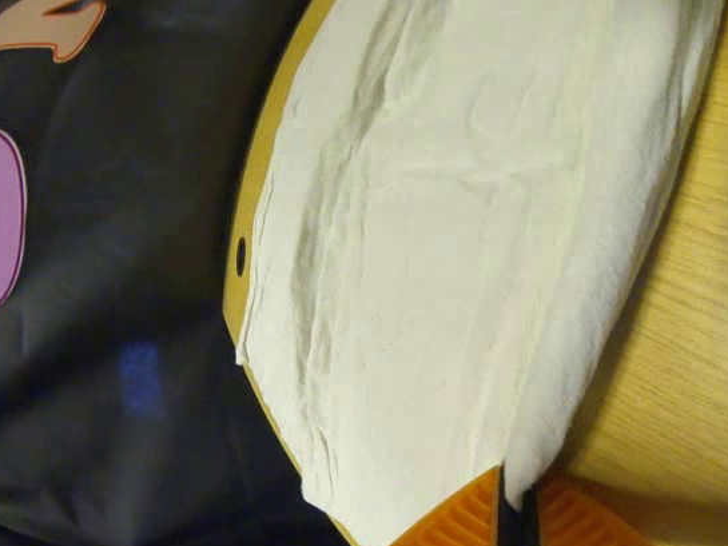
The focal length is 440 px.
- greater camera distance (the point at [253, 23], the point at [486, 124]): the point at [253, 23]
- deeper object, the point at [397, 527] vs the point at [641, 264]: the point at [397, 527]
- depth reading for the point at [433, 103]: 163 millimetres
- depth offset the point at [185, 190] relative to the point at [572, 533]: 535 millimetres
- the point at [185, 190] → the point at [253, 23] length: 305 millimetres
